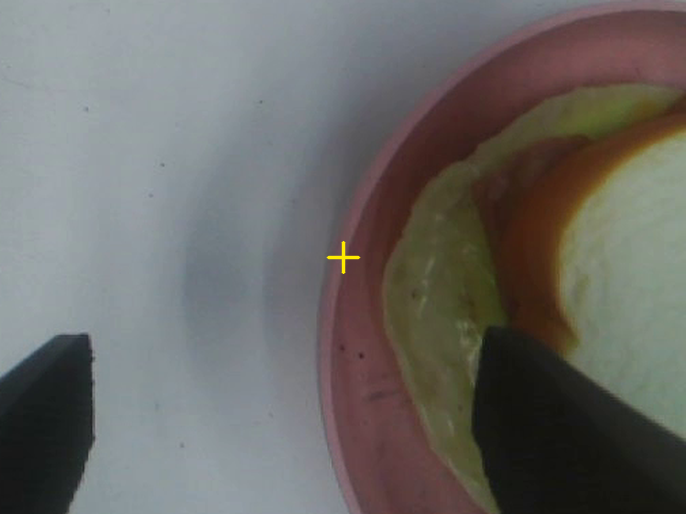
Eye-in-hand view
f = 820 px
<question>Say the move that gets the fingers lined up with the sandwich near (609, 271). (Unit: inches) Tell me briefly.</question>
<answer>Translate 2.4 in to the right and 0.2 in up.</answer>
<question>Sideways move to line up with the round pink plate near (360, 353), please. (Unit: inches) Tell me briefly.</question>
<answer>Something like 0.6 in to the right.</answer>
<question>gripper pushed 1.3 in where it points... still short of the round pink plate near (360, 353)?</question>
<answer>yes</answer>
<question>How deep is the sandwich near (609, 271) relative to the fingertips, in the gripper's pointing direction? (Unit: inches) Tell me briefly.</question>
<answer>Roughly 1.8 in.</answer>
